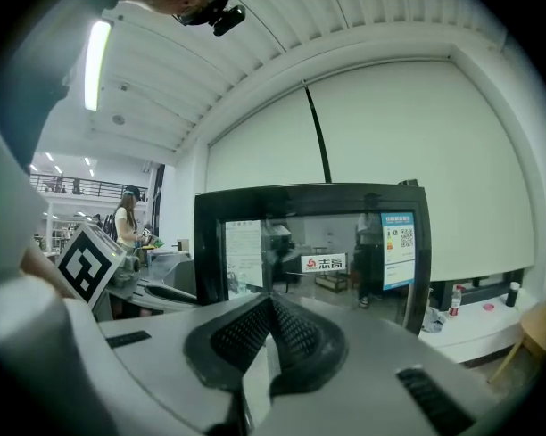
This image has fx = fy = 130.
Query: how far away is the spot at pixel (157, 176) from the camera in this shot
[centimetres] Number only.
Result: 416
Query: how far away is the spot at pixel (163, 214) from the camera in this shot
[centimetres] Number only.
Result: 265
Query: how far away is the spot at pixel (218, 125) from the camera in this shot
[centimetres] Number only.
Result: 157
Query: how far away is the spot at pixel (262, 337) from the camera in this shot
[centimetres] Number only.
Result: 8
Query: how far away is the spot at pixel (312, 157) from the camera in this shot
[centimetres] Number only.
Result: 101
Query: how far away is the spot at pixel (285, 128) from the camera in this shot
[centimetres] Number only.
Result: 116
